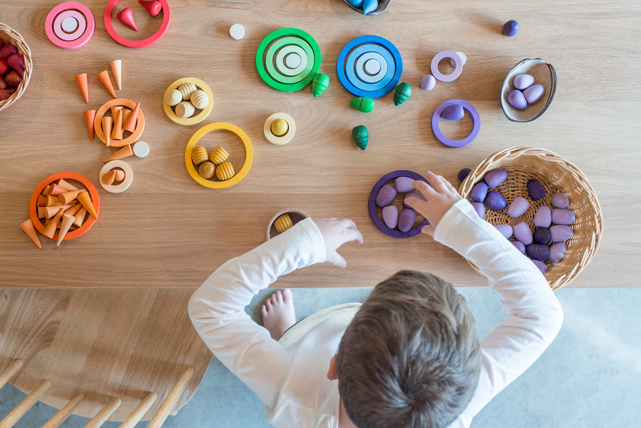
What would you say the width of the concentric circle toy at (x=288, y=60) is, in centimetres? Number only.
8.4
What gripper opening do I need for the yellow wooden ring at (x=200, y=135), in centimetres? Number only.
8.8
How much is the width of the blue nesting ring at (x=370, y=41), in centimetres? Number only.
8.6
distance from camera to the concentric circle toy at (x=288, y=60), in centimetres? Number only.
63.1
